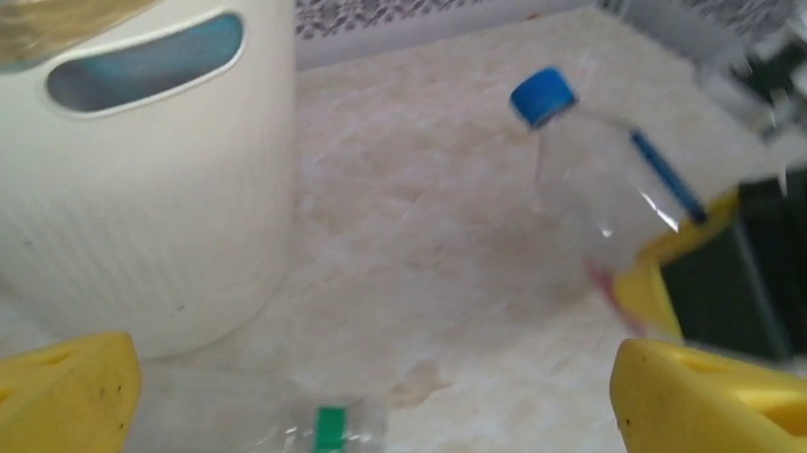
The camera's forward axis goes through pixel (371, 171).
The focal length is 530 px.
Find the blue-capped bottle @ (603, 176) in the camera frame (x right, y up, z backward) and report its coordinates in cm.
11.4, -0.3, -25.6

